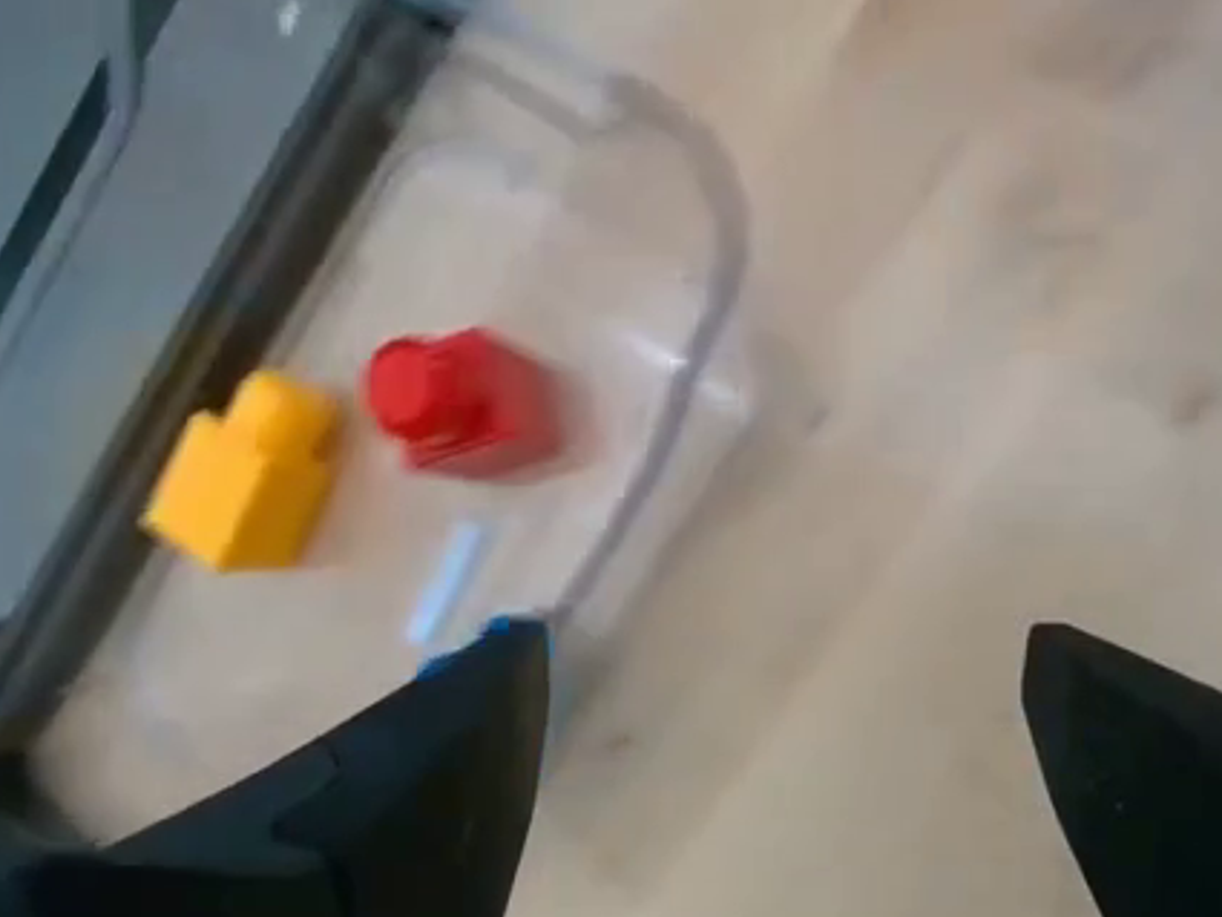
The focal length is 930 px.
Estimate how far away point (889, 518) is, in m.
0.258
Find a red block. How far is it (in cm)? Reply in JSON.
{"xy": [458, 392], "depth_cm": 23.3}
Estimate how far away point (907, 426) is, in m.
0.257
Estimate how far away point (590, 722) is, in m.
0.278
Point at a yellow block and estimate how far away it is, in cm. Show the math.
Pixel: (242, 490)
Endpoints: (207, 561), (294, 386)
Span in pixels = √((294 − 207)² + (561 − 386)²) = 195 px
True span ≈ 5.7 cm
Depth = focal length × true span / span in pixels = 930 × 5.7 / 195 = 27.2 cm
